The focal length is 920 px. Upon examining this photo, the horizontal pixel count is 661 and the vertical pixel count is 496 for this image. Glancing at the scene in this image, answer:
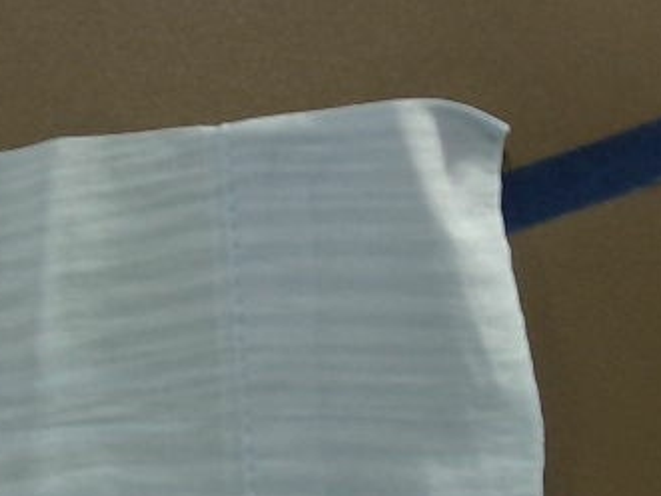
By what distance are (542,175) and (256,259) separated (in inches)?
1.98

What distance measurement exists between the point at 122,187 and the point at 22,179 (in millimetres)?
17

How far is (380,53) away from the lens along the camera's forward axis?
0.158m

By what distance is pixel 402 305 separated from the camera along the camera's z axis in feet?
0.498

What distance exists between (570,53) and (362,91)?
3.6 cm

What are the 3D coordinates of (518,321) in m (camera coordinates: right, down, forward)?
(0.031, 0.012, 0.153)

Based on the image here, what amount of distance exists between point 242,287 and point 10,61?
5.6 cm

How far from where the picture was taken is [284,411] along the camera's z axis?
0.153 meters

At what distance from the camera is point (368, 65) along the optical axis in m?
0.158

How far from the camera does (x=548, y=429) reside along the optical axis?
0.158 meters

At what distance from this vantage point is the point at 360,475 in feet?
0.500

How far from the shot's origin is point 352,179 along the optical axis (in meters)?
0.152

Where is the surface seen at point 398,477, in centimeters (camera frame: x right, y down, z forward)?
(1.1, 3.7, 15.2)

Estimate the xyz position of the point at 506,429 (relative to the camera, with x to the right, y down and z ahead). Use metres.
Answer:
(0.028, 0.029, 0.152)

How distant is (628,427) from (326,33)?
0.275ft

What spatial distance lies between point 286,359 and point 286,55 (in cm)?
5.2

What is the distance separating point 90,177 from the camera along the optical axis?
155mm

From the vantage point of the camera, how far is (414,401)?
15.2 centimetres
